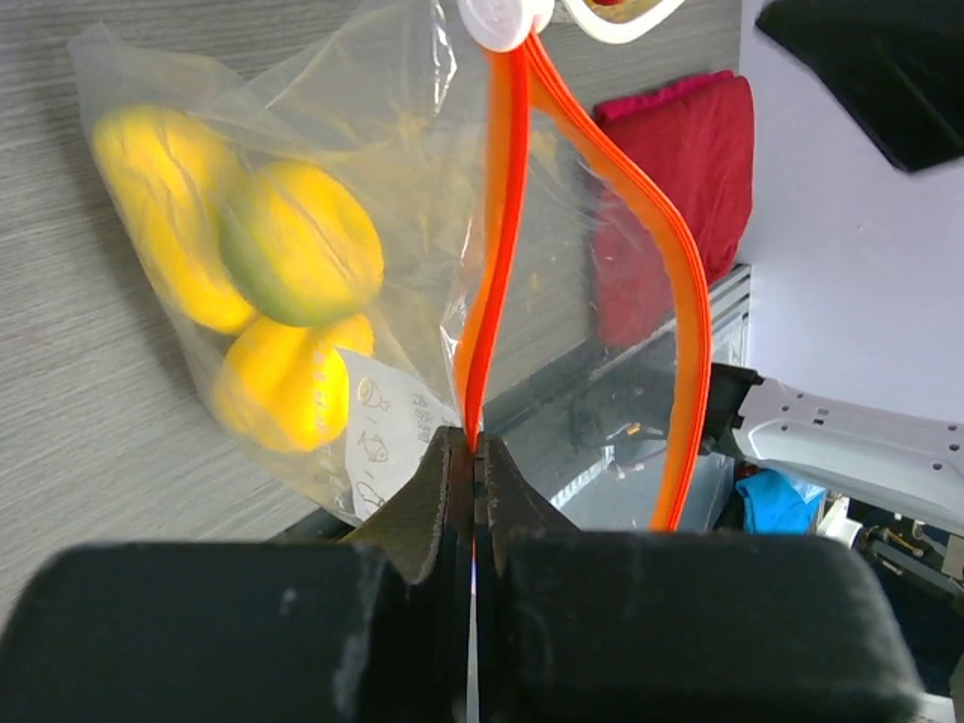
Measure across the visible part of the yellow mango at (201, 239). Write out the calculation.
Real span ≈ 10.5 cm
Opposite edges: (142, 106), (242, 329)
Span in pixels = sqrt((242 - 142)^2 + (329 - 106)^2) = 244 px
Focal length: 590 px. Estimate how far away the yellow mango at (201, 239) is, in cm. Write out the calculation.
Depth = focal length * real span / span in pixels = 590 * 10.5 / 244 = 25.4 cm
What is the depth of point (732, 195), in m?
0.64
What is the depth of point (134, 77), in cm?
27.6
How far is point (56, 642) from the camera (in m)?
0.03
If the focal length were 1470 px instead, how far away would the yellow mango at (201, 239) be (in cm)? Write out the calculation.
Depth = focal length * real span / span in pixels = 1470 * 10.5 / 244 = 63.3 cm
